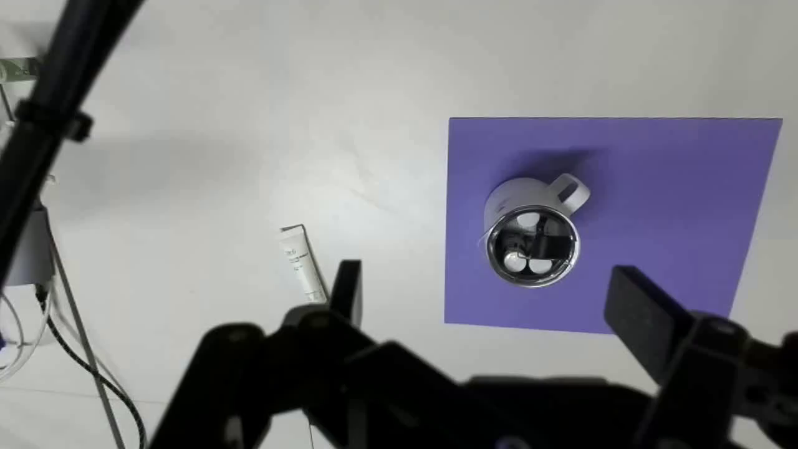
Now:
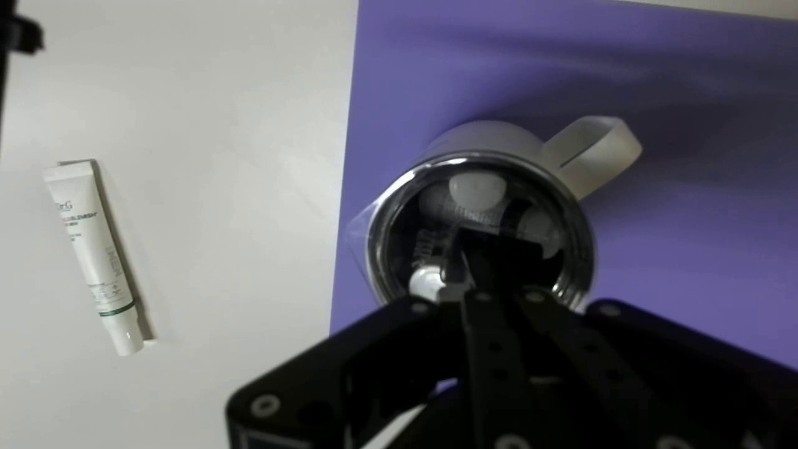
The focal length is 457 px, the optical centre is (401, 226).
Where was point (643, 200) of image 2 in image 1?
[598, 203]
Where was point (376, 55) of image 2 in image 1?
[458, 154]
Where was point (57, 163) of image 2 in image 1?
[281, 229]
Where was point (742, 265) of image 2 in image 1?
[650, 227]
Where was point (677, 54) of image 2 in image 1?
[602, 137]
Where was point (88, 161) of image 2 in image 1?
[300, 225]
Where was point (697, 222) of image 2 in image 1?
[625, 210]
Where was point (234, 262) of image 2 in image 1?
[386, 267]
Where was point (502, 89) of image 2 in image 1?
[523, 162]
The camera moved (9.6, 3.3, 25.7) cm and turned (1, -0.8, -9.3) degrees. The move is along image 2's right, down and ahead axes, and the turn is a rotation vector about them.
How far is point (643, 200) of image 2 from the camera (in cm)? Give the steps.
In image 1: (598, 203)
Lens distortion: small
Corrected for the turn = (598, 203) rotated by (-1, 0.8, 9.3) degrees = (606, 244)
Shift in y = 244 − 200 = 44 px
Pixels from centre = 244 − 226 = 18 px
Depth = (focal length × move down − pixels from centre × move ahead) / shift = (457 × 3.3 − 18 × 25.7) / 44 = (1508.1 − 462.6) / 44 = 1045.5 / 44 = 23.8 cm
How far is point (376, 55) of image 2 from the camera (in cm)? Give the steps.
In image 1: (458, 154)
Lens distortion: small
Corrected for the turn = (458, 154) rotated by (-1, 0.8, 9.3) degrees = (475, 173)
Shift in y = 173 − 55 = 118 px
Pixels from centre = 173 − 226 = -53 px
Depth = (focal length × move down − pixels from centre × move ahead) / shift = (457 × 3.3 − (-53) × 25.7) / 118 = (1508.1 − (-1362.1)) / 118 = 2870.2 / 118 = 24.3 cm
